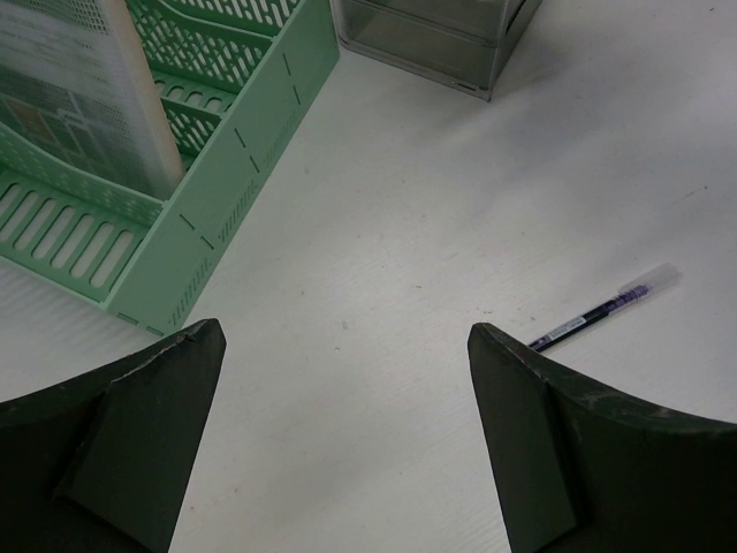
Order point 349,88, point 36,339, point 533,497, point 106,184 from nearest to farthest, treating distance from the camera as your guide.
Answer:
1. point 533,497
2. point 106,184
3. point 36,339
4. point 349,88

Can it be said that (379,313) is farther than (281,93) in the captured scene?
No

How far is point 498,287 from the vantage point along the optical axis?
0.35 m

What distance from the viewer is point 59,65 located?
0.29m

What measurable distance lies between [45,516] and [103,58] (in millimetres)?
269

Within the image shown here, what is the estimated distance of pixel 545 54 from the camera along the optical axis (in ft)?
1.41

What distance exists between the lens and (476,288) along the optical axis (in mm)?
356

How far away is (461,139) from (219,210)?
0.723ft

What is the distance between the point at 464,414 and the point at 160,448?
0.840 ft

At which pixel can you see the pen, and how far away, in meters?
(599, 309), 0.334 meters

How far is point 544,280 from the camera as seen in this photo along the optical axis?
35.3 cm

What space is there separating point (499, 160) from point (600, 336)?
169 mm

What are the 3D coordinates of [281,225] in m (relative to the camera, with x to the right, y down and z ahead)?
(-0.068, -0.049, 0.396)

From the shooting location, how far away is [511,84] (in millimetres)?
423

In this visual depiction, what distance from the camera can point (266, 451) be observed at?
330 millimetres

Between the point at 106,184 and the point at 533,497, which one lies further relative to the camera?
the point at 106,184

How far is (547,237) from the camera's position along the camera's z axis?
0.36 metres

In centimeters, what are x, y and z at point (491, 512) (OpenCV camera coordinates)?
(8.8, 15.5, 30.0)
